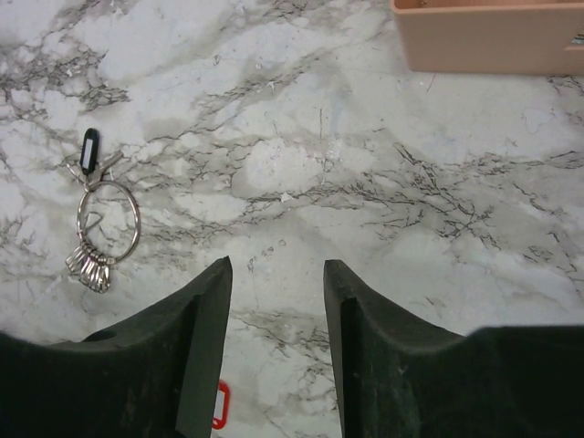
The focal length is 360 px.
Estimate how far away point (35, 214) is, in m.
0.411
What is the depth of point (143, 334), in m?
0.072
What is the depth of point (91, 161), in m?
0.362
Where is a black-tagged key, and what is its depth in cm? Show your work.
Location: (89, 148)
Endpoints: (86, 175), (93, 128)
Size in pixels = sqrt((93 - 86)**2 + (175 - 128)**2) = 48 px
Physical size ~ 4.7 cm
Distance = focal length * physical size / size in pixels = 360 * 4.7 / 48 = 35.2 cm
